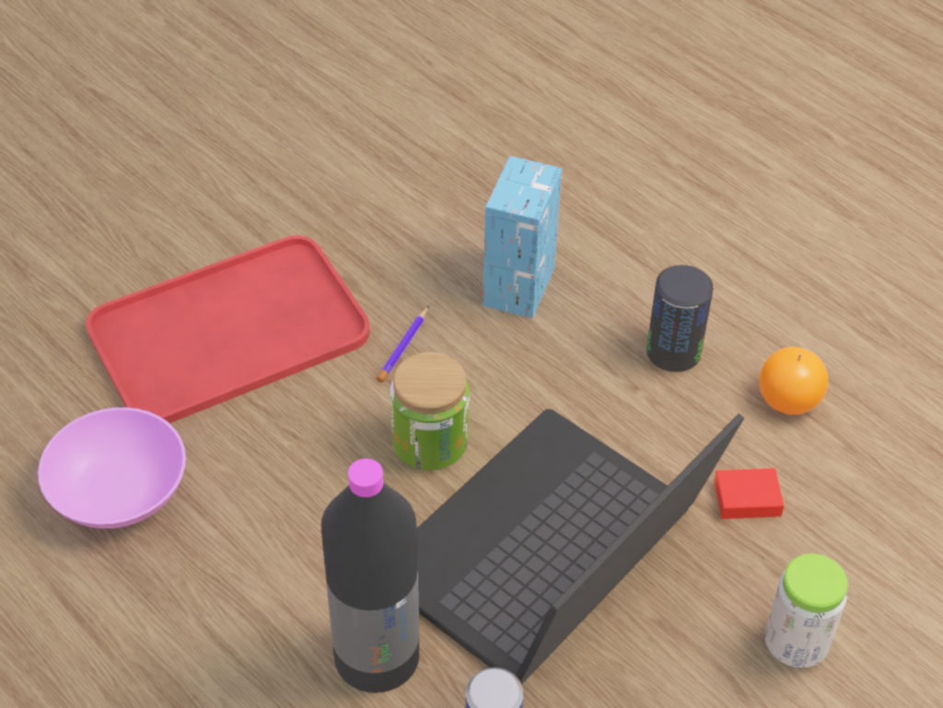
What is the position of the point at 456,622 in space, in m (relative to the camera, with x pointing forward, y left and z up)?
(1.655, 0.016, -0.278)

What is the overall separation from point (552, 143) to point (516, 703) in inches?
36.60

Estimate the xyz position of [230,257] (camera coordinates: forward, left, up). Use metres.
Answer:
(1.995, 0.300, 0.120)

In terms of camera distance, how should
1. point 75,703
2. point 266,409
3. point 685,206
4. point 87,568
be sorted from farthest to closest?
point 685,206 > point 266,409 > point 87,568 > point 75,703

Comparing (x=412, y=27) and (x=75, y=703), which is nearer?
(x=75, y=703)

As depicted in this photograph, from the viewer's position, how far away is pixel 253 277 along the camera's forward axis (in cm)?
198.9

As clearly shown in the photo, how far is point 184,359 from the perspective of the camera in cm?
189.9

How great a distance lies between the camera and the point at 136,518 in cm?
169.7

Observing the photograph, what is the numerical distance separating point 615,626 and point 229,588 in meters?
0.41

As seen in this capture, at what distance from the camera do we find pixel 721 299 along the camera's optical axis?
1978mm

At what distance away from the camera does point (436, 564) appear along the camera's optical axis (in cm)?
170.2

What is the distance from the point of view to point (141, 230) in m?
2.04

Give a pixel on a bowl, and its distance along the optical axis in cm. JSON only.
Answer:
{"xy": [112, 467], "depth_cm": 179.1}

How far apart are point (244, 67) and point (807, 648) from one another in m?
1.16

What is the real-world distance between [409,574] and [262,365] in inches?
19.15

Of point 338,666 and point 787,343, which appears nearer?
point 338,666

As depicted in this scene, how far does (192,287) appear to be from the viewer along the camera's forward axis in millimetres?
1976

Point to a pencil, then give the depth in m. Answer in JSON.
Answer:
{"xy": [401, 347], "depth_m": 1.907}

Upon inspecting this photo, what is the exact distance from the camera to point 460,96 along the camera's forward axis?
2.23 meters
